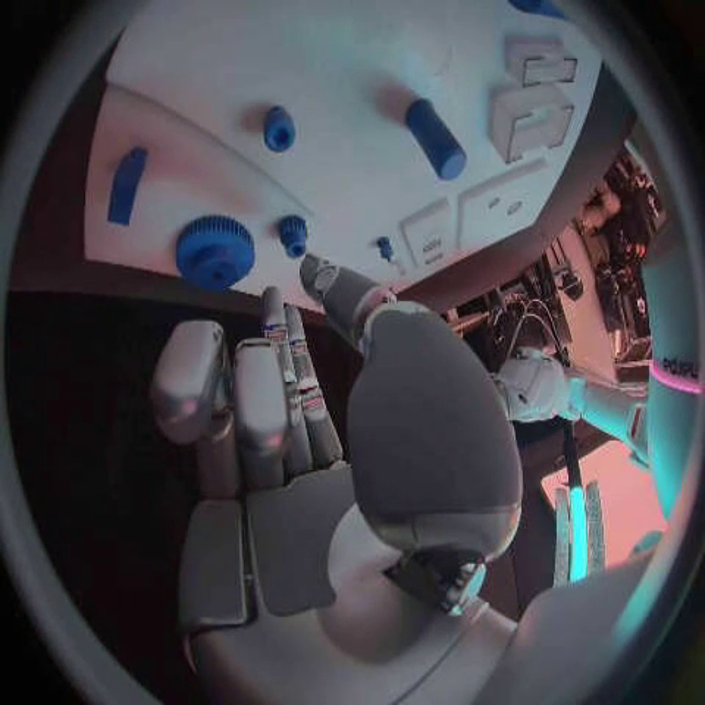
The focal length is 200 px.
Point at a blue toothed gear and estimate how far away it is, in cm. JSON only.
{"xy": [213, 253], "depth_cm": 11.3}
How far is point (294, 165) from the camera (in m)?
0.097
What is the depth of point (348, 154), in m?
0.100
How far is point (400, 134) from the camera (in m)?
0.093
